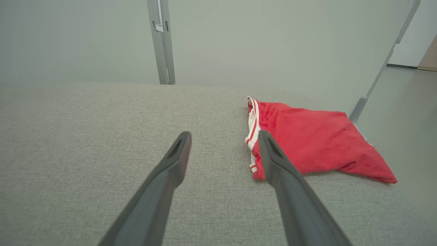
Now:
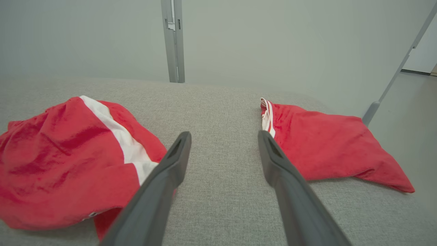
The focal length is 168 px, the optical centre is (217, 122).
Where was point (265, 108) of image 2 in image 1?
[251, 107]
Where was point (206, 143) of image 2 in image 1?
[193, 143]
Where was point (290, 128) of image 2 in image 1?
[275, 125]
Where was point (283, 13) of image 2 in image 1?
[269, 13]
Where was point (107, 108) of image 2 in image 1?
moved
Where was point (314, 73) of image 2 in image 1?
[302, 71]
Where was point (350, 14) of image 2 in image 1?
[334, 12]
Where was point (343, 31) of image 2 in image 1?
[328, 28]
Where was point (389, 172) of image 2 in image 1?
[370, 163]
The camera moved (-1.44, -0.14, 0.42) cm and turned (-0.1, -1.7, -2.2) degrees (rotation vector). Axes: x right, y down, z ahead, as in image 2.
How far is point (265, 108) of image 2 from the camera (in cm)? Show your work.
In image 1: (251, 107)
Lens distortion: small
With the camera's turn undone = (251, 107) rotated by (0.1, 1.7, 2.2) degrees = (257, 108)
Shift in x = 257 - 265 = -8 px, too small to triangulate
Depth: about 34.5 cm
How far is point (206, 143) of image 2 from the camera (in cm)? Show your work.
In image 1: (193, 143)
Lens distortion: small
With the camera's turn undone = (193, 143) rotated by (0.1, 1.7, 2.2) degrees = (197, 142)
Shift in x = 197 - 206 = -9 px, too small to triangulate
Depth: about 25.9 cm
